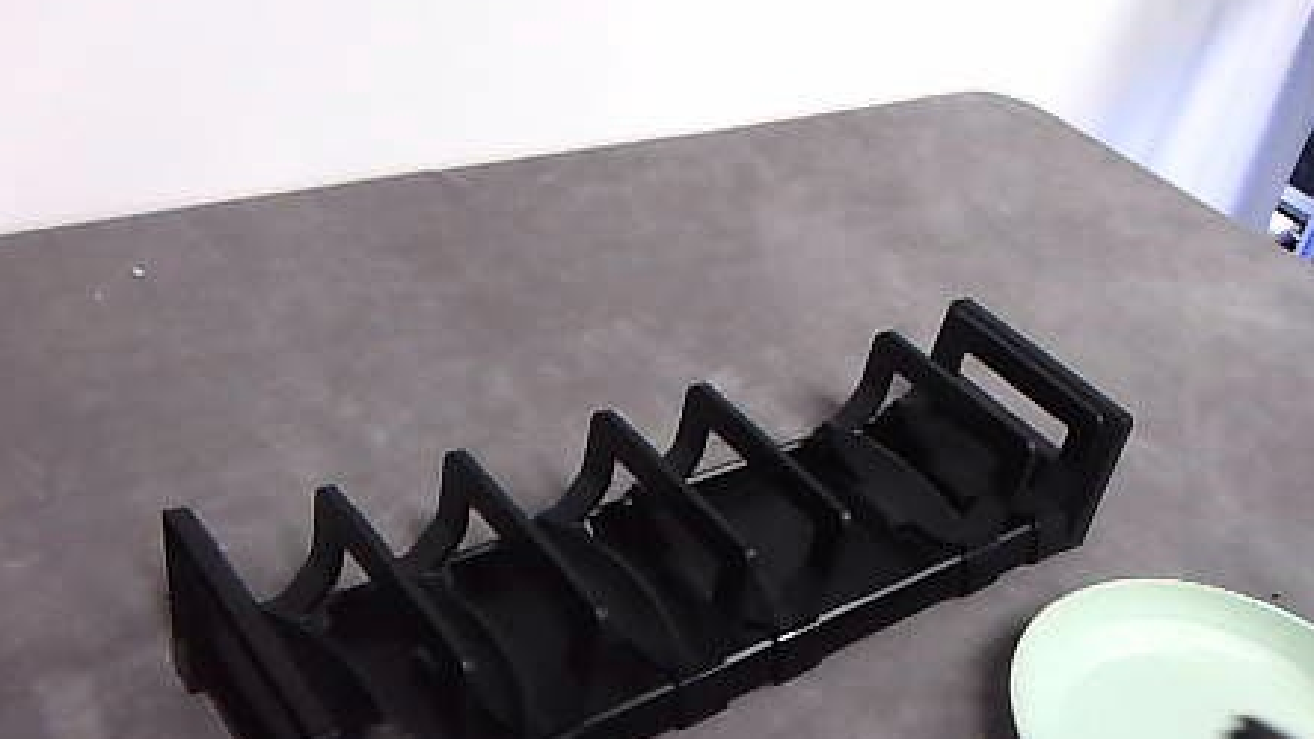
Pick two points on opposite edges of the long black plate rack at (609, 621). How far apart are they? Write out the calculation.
Actual span ≈ 40.1 cm
Edges: (214, 701), (1114, 462)
Span in pixels = √((1114 - 214)² + (701 - 462)²) = 931 px
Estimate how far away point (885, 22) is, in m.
1.024
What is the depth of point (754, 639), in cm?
53.8
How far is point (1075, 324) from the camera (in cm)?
85.5
